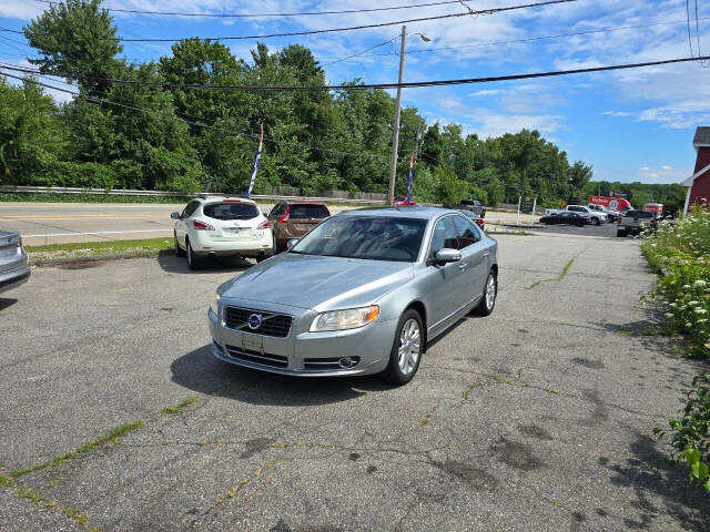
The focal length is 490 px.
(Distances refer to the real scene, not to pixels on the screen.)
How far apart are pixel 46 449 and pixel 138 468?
2.37 ft

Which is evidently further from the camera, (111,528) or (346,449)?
(346,449)

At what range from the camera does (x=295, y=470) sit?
10.3ft

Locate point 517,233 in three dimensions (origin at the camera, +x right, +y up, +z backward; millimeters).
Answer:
(9569, 1927, -29141)

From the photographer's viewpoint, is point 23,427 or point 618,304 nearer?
point 23,427

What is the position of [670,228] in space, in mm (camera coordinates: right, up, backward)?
(8962, 1055, -14055)

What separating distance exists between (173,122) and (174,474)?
3816 cm

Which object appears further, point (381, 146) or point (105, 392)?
point (381, 146)

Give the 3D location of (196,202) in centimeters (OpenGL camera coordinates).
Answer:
(-357, 144, -1118)

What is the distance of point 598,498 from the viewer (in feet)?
9.69

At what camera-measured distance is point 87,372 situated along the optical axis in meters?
4.66

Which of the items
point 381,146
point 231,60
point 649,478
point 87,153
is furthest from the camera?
point 381,146

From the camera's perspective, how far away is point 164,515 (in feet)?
8.82

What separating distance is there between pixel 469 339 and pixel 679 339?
2927 mm

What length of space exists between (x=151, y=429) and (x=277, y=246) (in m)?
10.3

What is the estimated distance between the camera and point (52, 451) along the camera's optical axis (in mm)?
3285

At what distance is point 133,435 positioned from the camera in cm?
354

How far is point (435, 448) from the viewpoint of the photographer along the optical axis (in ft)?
11.4

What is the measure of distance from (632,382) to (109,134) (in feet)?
120

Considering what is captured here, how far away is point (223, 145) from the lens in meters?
43.7

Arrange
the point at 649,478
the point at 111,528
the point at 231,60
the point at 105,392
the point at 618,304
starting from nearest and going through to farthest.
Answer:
the point at 111,528
the point at 649,478
the point at 105,392
the point at 618,304
the point at 231,60

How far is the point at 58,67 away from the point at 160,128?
1191 centimetres

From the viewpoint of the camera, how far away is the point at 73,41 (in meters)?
37.6
